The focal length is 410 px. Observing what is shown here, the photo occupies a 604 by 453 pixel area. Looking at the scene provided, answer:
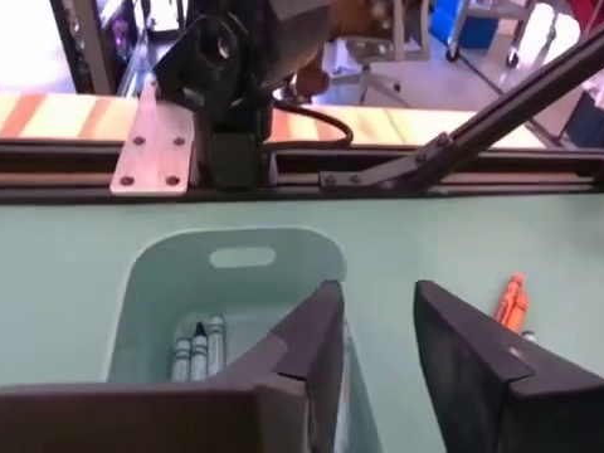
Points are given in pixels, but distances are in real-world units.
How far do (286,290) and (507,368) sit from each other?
0.19m

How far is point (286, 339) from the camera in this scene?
0.07m

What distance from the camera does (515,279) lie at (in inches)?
11.36

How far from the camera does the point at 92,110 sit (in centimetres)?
39.8

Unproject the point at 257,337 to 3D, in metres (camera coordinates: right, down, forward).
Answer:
(-0.025, 0.064, 0.236)

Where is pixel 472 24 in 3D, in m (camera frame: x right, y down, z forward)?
(1.354, -1.604, 3.115)

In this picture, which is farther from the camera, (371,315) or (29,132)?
(29,132)

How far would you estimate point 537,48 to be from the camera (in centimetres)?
301.5

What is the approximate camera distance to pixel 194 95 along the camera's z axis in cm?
27.0

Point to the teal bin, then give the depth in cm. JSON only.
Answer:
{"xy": [230, 313], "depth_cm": 24.4}

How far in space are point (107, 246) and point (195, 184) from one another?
0.244 ft

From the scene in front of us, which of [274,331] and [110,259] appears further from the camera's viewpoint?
[110,259]

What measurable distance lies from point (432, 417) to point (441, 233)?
0.16m

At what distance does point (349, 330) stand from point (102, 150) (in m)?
0.24

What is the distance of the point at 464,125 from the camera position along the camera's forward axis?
32.7cm

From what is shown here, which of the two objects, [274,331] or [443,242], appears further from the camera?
[443,242]

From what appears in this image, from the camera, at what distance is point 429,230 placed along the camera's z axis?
12.84 inches

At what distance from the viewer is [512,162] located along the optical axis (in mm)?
394
